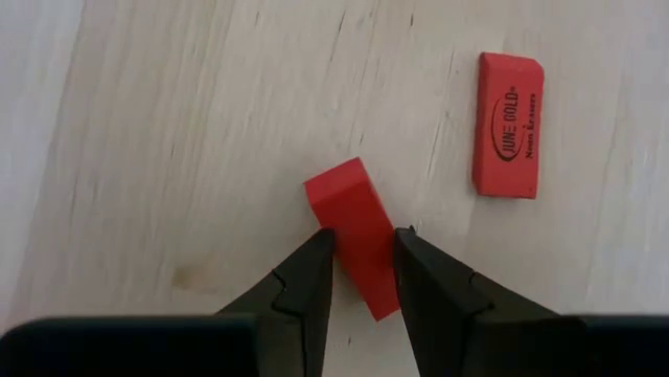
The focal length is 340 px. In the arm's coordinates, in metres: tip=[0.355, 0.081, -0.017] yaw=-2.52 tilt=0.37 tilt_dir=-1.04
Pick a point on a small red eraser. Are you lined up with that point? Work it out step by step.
Small red eraser: pixel (350, 204)
Where the gripper would land: (365, 245)
Error right in the image ≈ -0.006 m
Error up in the image ≈ 0.013 m
Image right, in the arm's axes = (cos(yaw), sin(yaw)) = (cos(-2.52), sin(-2.52)) = (-0.813, -0.582)
Image up, in the arm's axes = (-sin(yaw), cos(yaw)) = (0.582, -0.813)
Move = error right × image right + error up × image up = -0.006 × (-0.813, -0.582) + 0.013 × (0.582, -0.813) = (0.012, -0.007) m
Target = tip + move = (0.355, 0.081) + (0.012, -0.007) = (0.367, 0.074) m
Length of the move = √(0.012² + (-0.007)²) = 0.014 m
Lined up (within 0.02 m)? 0.014 < 0.02, so yes
